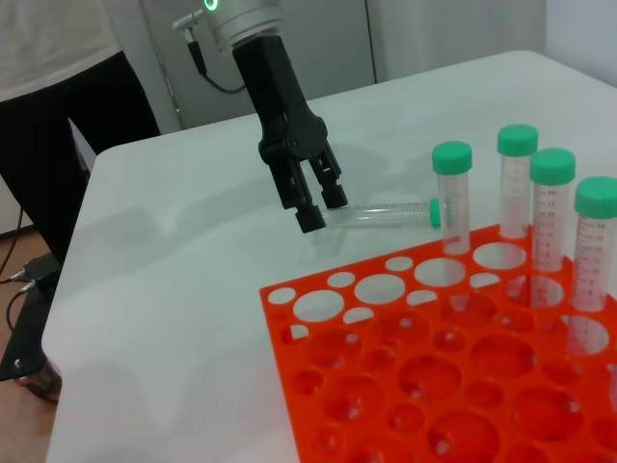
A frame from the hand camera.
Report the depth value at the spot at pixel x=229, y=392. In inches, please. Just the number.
14.6
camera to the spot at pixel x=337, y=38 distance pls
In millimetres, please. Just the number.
2038
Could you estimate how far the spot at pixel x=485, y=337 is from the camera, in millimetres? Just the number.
295
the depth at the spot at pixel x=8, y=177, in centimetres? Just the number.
127.0
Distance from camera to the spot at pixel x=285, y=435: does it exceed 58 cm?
no
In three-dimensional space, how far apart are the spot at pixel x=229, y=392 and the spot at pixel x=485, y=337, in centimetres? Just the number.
16.5
